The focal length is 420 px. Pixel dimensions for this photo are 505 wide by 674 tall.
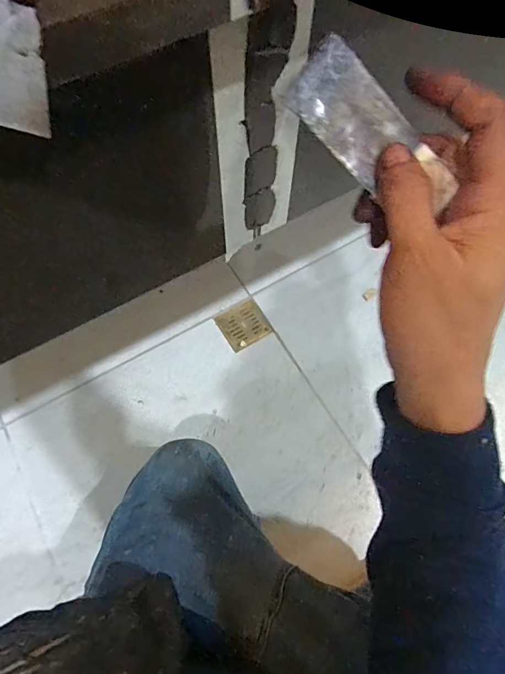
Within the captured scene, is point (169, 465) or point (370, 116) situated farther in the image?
point (169, 465)

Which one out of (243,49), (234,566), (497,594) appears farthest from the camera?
(234,566)

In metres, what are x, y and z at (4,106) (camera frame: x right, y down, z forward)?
(-0.059, -0.055, 0.101)

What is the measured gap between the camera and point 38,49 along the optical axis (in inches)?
3.91

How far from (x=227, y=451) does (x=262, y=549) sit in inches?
15.36

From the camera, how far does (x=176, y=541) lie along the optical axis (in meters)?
0.53

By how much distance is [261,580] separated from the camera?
0.46m

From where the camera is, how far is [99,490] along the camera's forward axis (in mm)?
842

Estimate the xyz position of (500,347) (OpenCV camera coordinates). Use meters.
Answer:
(0.582, 0.025, 0.993)

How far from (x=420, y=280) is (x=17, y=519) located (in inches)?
35.47

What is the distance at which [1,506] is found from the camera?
82.3 cm

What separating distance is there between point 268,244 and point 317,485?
60.0 cm

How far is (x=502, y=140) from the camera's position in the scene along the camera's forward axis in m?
0.19

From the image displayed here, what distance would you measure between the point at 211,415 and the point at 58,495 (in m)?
0.34

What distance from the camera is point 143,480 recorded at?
0.62 m

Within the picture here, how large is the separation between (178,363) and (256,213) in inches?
26.47

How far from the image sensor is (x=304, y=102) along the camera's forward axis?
0.707ft

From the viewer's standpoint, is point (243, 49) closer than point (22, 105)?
No

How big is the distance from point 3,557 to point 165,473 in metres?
0.44

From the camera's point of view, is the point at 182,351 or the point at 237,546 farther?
the point at 182,351

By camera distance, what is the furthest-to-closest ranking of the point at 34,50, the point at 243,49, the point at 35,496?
1. the point at 35,496
2. the point at 243,49
3. the point at 34,50

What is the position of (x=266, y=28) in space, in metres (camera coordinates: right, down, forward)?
(0.007, -0.143, 0.197)

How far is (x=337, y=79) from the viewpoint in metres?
0.21
